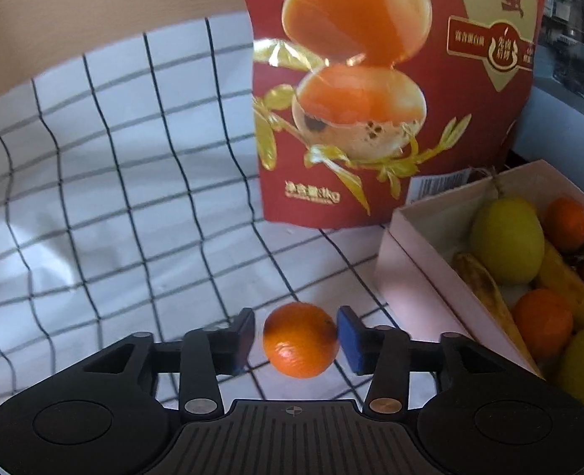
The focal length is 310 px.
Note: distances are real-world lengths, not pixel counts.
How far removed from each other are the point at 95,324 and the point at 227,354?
15.9cm

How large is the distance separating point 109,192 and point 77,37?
0.395 ft

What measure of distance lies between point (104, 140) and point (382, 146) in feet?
0.674

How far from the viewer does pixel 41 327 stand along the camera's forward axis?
165 mm

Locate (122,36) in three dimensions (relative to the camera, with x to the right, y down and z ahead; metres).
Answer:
(-0.120, -0.142, 0.165)

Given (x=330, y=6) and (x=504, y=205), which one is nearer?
(x=330, y=6)

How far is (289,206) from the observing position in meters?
0.241

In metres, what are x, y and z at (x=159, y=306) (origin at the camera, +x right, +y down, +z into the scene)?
(-0.093, 0.048, 0.204)

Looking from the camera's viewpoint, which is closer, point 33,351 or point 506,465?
point 506,465

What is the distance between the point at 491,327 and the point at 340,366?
0.090m

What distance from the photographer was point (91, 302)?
0.185m

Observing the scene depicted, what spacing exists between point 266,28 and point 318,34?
0.103 feet

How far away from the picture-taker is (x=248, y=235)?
248mm

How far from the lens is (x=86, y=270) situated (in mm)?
179

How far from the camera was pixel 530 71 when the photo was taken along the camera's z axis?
173 millimetres

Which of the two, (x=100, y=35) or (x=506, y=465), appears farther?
(x=100, y=35)

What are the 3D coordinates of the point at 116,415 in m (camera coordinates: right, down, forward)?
(-0.038, 0.038, 0.052)

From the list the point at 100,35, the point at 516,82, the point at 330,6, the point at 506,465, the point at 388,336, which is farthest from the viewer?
the point at 516,82

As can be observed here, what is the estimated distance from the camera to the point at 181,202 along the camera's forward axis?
21.9cm

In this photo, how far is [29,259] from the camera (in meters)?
0.162

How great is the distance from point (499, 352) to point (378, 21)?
178mm

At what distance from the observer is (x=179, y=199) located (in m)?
0.218

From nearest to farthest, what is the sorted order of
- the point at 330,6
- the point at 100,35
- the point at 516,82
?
the point at 330,6, the point at 100,35, the point at 516,82
